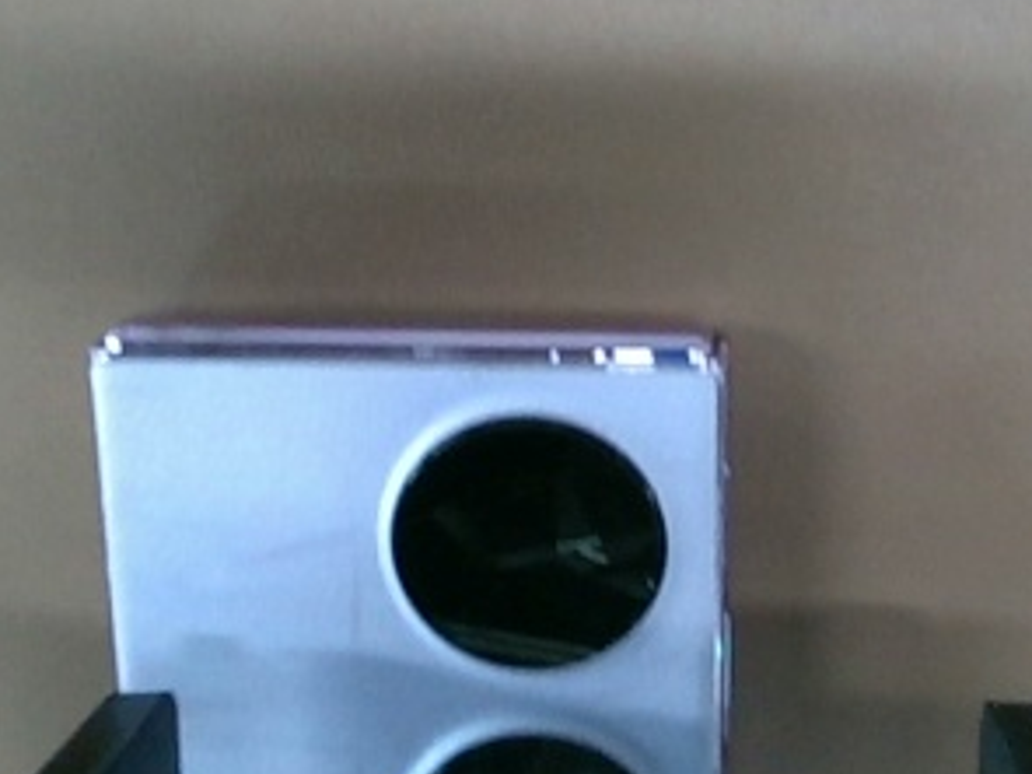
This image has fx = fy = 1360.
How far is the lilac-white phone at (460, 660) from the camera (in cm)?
16.0
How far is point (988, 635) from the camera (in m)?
0.172
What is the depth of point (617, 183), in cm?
16.2
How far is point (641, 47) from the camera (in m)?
0.159
